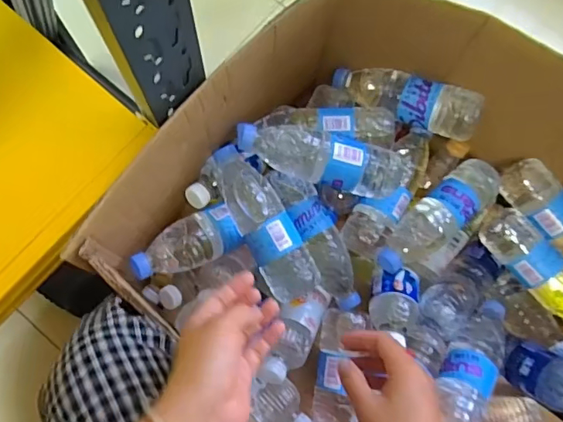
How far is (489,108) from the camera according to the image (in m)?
0.71

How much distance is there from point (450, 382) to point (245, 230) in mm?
307

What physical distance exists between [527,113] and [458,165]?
107 millimetres

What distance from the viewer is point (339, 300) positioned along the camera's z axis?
0.68 metres

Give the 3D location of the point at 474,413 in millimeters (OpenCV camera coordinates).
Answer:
(224, 236, 594)

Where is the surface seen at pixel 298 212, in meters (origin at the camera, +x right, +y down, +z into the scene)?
(0.021, 0.002, 0.661)

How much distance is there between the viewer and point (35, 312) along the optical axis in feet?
2.89

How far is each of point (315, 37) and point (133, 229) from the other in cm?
33.7

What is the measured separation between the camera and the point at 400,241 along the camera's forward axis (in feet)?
2.27

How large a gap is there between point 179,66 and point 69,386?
311 millimetres

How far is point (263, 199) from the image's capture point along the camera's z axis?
630 millimetres

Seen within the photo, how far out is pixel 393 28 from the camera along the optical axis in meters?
0.66

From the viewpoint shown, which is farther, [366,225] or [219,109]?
[366,225]

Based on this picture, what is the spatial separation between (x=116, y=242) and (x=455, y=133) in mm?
455

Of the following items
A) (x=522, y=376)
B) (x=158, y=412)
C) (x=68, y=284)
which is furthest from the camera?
(x=68, y=284)

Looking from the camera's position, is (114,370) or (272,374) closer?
(114,370)

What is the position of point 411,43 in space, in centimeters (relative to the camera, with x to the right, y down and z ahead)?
(16.8, -21.8, 67.6)

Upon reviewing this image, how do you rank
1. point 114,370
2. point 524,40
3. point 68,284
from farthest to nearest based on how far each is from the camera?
point 68,284, point 524,40, point 114,370

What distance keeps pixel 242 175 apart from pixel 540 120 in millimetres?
394

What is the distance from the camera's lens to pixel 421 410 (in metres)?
0.39

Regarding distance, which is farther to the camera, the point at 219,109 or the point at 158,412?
the point at 219,109

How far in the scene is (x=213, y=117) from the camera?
61.0cm

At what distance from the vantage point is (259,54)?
58.9cm
